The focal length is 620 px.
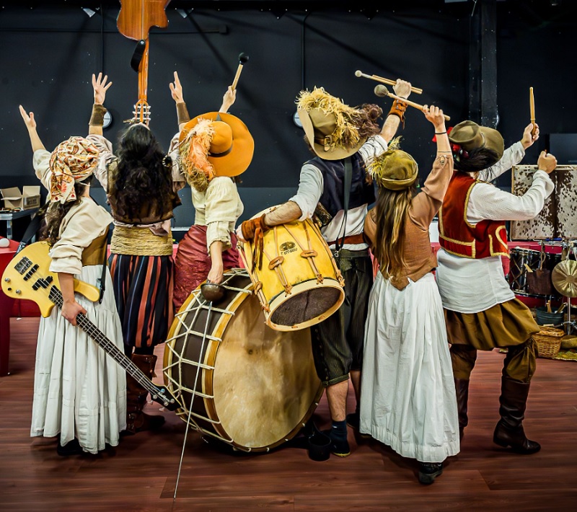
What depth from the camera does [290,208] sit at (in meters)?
2.70

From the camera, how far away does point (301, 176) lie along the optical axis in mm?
2861

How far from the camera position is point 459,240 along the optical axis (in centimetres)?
291

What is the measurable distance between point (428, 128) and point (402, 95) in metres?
5.44

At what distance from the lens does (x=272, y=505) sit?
8.38ft

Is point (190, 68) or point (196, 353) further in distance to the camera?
point (190, 68)

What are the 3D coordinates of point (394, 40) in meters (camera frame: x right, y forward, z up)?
(1.39, 8.05, 2.82)

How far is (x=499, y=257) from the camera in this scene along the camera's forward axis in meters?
2.94

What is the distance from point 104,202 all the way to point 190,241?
5.25 metres

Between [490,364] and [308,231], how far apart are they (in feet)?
7.76

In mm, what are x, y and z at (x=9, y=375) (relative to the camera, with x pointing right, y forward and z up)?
(-1870, 4137, -801)

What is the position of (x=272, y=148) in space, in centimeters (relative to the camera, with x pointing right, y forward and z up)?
(-21, 816, 143)

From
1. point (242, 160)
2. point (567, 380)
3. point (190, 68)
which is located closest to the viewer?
point (242, 160)

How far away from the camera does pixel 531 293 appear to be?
4.89 meters

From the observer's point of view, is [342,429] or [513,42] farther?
[513,42]

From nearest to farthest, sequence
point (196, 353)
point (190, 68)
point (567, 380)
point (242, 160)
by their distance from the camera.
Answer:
point (196, 353) < point (242, 160) < point (567, 380) < point (190, 68)

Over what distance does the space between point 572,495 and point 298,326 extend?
137 cm

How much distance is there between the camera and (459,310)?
2918mm

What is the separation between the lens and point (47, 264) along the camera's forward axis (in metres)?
2.91

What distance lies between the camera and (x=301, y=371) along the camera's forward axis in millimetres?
3105

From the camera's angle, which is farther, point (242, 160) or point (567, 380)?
point (567, 380)

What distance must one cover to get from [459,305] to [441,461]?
715mm

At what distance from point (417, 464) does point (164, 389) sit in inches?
49.7
